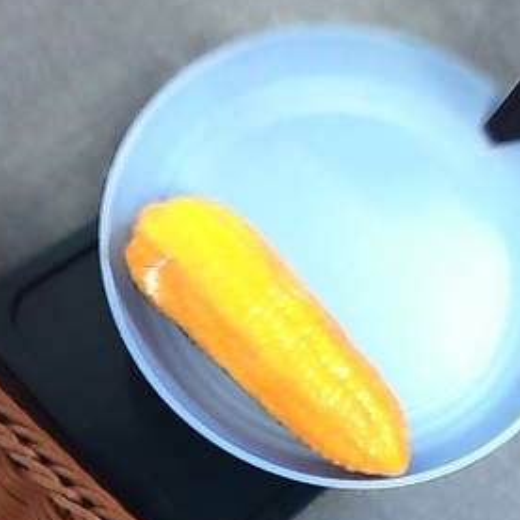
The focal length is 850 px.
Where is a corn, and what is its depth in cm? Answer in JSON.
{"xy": [264, 334], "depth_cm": 32.7}
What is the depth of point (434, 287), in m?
0.405
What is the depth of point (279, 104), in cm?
40.6
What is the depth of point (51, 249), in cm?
39.3
